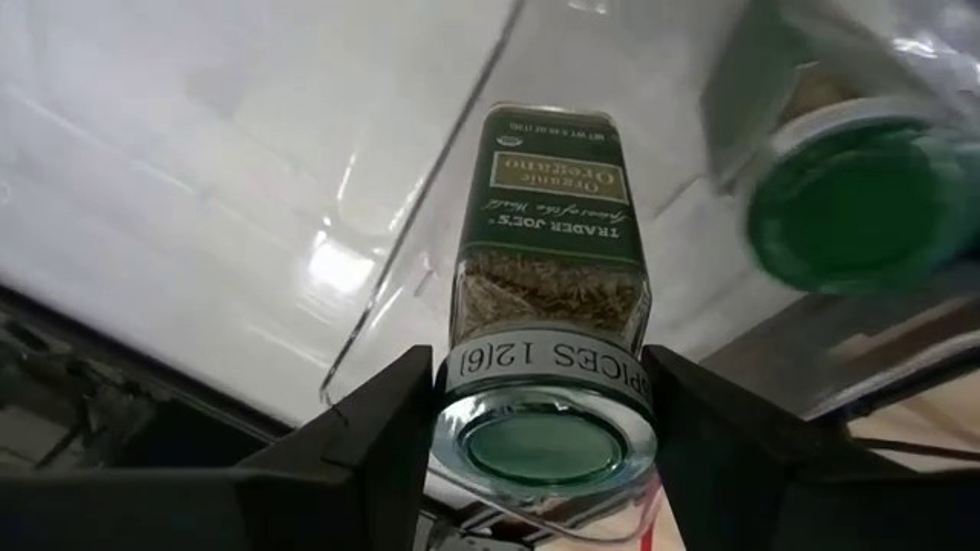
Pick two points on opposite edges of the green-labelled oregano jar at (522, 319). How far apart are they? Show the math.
Actual size ≈ 4.0 cm
Edges: (451, 312), (644, 333)
Size in the image = √((644 - 451)² + (333 - 312)²) = 194 px
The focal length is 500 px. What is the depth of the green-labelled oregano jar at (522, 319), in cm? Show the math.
Depth = focal length · actual size / size in the image = 500 · 4.0 / 194 = 10.3 cm
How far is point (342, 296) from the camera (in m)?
0.334
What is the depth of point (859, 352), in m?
0.247
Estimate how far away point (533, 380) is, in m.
0.079
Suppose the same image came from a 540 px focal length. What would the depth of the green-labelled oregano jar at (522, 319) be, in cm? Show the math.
Depth = focal length · actual size / size in the image = 540 · 4.0 / 194 = 11.1 cm
